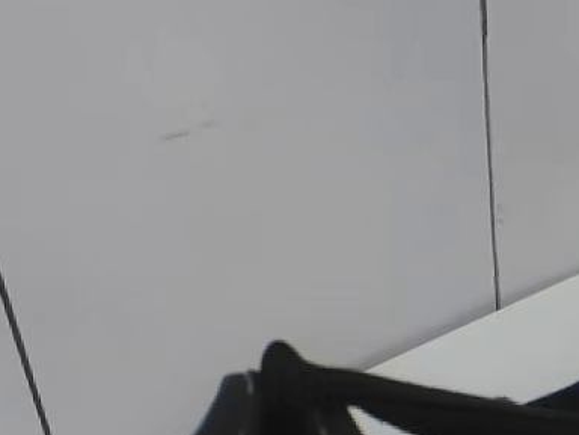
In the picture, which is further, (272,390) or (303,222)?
(303,222)

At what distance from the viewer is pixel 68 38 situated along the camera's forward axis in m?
0.477

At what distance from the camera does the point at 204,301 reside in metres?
0.568

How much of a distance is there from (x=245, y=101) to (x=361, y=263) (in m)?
0.178

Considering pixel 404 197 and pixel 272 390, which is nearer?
pixel 272 390

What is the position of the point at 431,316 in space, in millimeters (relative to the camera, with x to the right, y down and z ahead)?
(131, 91, 684)

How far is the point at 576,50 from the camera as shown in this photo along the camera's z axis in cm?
68.6

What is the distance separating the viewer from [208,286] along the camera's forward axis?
568 millimetres

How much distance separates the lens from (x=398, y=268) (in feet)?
2.141

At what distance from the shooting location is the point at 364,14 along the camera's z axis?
57.6cm

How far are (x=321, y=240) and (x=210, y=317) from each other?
11.2cm

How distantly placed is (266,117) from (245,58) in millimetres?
47

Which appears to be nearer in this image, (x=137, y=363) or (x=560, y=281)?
(x=137, y=363)

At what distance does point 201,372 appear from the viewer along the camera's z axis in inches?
22.91

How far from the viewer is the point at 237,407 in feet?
0.335

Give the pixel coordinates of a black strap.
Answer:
[459,411]

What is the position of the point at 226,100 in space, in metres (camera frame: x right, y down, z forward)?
(-0.046, -0.085, 0.539)

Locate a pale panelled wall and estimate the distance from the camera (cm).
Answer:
[234, 117], 54.5 cm

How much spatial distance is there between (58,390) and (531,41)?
1.598 feet
